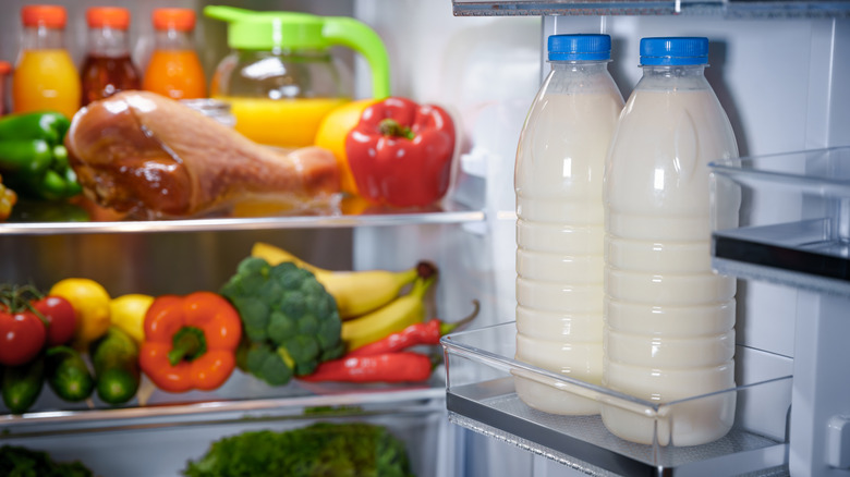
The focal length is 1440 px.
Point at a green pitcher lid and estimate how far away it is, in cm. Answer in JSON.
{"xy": [304, 36], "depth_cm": 134.7}
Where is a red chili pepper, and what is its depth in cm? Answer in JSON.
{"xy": [375, 368], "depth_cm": 130.9}
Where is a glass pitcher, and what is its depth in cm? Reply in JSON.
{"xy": [289, 71], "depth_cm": 135.7}
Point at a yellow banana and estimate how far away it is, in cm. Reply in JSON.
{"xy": [347, 283], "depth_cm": 135.7}
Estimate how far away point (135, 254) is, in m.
1.469
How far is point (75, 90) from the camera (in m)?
1.370
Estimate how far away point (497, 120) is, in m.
1.264
